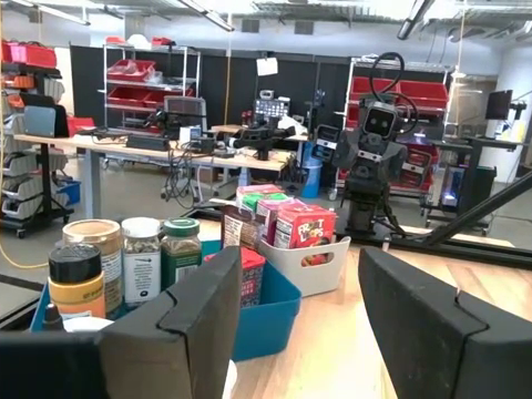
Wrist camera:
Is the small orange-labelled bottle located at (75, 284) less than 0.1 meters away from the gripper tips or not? no
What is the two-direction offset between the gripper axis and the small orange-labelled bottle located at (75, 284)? 0.187 meters to the left, 0.125 meters down
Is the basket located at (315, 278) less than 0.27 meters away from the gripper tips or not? no
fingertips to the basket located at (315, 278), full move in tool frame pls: 0.053 meters to the right, 0.220 meters down, 0.347 meters forward
